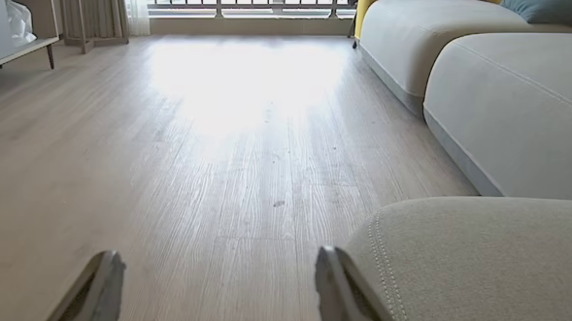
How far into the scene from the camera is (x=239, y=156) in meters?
1.49

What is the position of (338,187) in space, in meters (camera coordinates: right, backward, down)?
(0.137, -1.325, 0.075)

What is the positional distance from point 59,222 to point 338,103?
126.1cm

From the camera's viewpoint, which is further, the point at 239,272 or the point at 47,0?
the point at 47,0

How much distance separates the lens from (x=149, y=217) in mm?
1140

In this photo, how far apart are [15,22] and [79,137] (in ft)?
2.83

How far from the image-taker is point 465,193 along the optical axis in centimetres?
133.9

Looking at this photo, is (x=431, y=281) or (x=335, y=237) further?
(x=335, y=237)

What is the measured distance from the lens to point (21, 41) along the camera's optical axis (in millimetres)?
2103

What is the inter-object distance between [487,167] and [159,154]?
90.7 centimetres

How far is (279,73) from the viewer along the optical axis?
246.2 centimetres

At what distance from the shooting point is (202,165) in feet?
4.68

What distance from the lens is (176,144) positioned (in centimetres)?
158.4

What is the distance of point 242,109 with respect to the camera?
1.94 m

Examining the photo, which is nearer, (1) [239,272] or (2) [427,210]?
(2) [427,210]

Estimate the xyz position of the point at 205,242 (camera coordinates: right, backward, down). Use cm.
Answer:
(-17.8, -104.8, 18.4)

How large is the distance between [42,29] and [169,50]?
2.579 feet

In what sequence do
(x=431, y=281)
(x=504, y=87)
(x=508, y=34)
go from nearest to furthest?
(x=431, y=281) < (x=504, y=87) < (x=508, y=34)

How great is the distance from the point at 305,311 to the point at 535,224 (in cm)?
49.5

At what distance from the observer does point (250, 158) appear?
1480 millimetres

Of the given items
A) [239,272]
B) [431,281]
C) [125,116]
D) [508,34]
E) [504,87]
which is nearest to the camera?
[431,281]

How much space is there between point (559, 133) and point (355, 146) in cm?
71.5

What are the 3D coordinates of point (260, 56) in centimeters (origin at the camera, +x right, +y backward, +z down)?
(-15.0, -281.1, -59.3)
